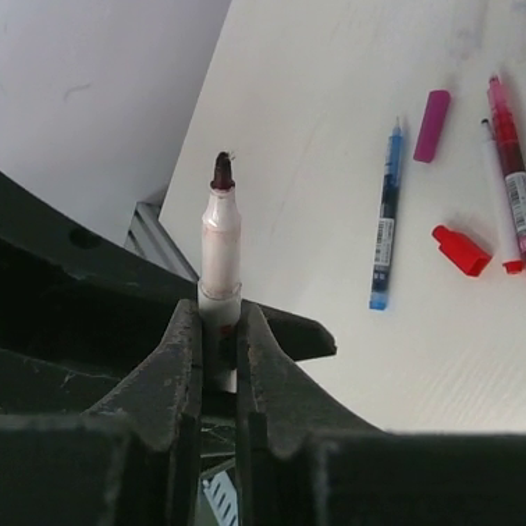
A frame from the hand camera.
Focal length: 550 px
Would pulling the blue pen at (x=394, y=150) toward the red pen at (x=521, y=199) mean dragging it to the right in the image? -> yes
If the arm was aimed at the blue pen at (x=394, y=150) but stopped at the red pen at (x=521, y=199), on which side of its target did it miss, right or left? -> right
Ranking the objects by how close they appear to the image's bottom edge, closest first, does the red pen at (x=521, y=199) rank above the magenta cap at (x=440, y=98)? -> yes
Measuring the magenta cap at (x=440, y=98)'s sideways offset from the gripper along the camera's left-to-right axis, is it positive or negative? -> positive
